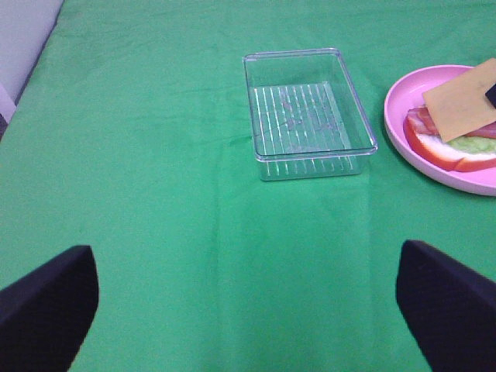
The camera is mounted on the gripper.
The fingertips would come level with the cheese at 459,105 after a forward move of 0.358 m.
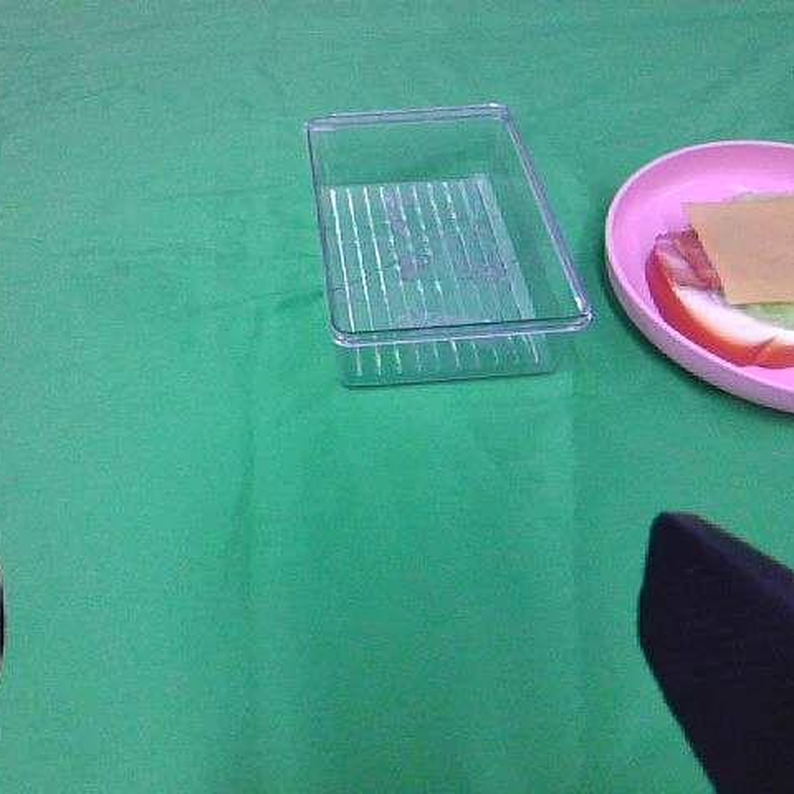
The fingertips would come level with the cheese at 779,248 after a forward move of 0.357 m.
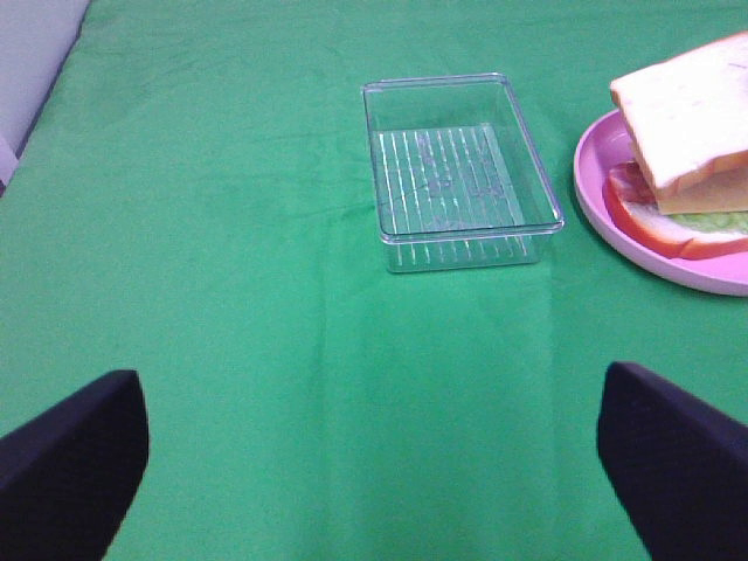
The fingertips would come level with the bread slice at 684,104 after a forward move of 0.333 m.
